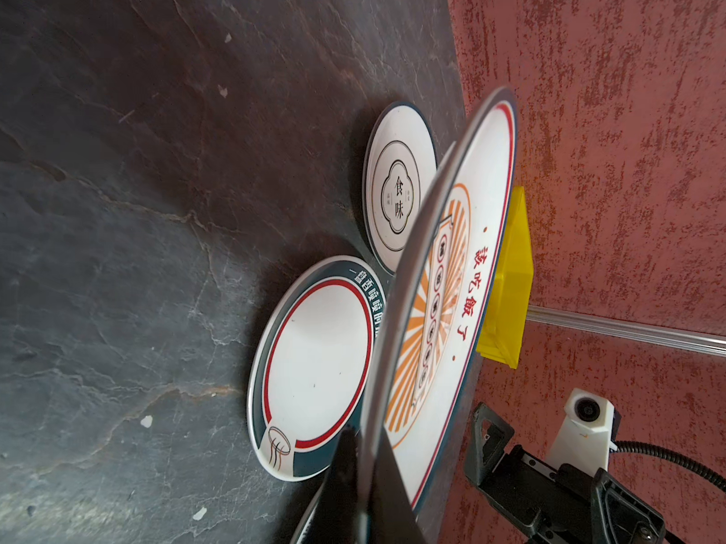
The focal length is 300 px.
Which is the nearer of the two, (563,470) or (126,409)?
(126,409)

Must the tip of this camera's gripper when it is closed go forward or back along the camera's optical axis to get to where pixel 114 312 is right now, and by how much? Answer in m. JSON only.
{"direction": "forward", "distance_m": 0.057}

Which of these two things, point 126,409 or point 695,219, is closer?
point 126,409

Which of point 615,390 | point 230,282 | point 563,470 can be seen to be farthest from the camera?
point 615,390

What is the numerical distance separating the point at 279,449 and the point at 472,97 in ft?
1.916

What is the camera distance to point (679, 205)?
0.534 metres

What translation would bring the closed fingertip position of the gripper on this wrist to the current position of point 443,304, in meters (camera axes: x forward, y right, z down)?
(0.063, 0.042, -0.035)

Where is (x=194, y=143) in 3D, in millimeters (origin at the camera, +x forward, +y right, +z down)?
(173, -96, -68)

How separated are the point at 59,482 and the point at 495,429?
329 mm

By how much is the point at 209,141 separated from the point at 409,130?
24.1cm

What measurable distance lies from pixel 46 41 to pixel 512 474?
16.96 inches

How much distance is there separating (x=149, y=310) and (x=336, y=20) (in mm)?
251

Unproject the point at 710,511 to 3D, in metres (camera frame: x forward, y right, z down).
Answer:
(0.613, 0.692, 0.444)

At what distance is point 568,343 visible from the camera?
0.885 m

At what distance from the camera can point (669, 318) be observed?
0.758 m

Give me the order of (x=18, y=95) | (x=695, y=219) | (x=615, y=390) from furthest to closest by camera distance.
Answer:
(x=615, y=390) → (x=695, y=219) → (x=18, y=95)

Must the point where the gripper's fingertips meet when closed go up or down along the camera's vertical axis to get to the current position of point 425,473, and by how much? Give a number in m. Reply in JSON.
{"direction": "down", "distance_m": 0.056}

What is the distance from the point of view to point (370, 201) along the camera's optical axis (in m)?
0.308

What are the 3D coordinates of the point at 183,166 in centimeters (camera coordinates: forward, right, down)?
(17.0, -10.0, -5.5)

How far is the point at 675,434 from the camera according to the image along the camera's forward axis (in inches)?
27.32

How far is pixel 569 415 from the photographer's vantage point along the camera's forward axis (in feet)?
1.026

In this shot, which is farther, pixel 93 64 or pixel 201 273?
pixel 201 273

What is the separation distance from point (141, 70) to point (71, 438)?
6.61 inches

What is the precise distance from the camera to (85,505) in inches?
5.93

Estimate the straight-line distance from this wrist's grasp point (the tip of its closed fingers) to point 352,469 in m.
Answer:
0.019

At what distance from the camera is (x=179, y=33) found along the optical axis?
0.527 ft

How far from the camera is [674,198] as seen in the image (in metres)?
0.528
